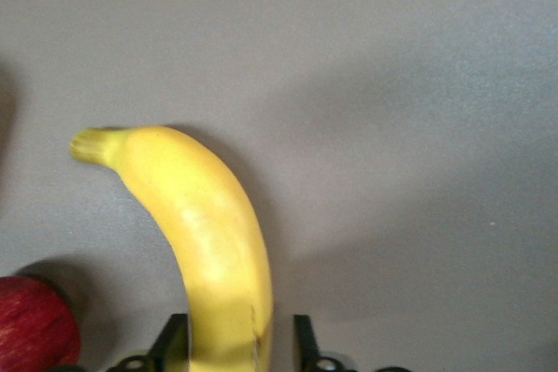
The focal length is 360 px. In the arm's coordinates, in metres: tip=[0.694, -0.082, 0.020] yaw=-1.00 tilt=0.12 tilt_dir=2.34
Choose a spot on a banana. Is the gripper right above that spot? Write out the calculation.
Banana: pixel (191, 193)
Spot straight below the gripper: (239, 346)
Gap right in the picture ≈ -0.015 m
Gap up in the picture ≈ 0.070 m
Picture right, in the arm's axes = (cos(yaw), sin(yaw)) = (cos(-1.00), sin(-1.00)) = (0.540, -0.841)
Picture up, in the arm's axes = (-sin(yaw), cos(yaw)) = (0.841, 0.540)
Move = gap right × picture right + gap up × picture up = -0.015 × (0.540, -0.841) + 0.070 × (0.841, 0.540) = (0.051, 0.050) m
Goal = tip + move = (0.694, -0.082) + (0.051, 0.050) = (0.745, -0.032) m
Distance to move = √(0.051² + 0.050²) = 0.071 m
Lined up (within 0.02 m)? 0.071 ≥ 0.02, so no
